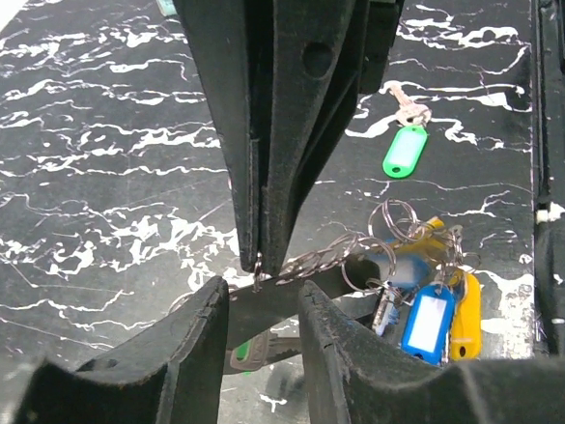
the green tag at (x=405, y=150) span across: 23 millimetres.
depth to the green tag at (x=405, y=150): 305 millimetres.
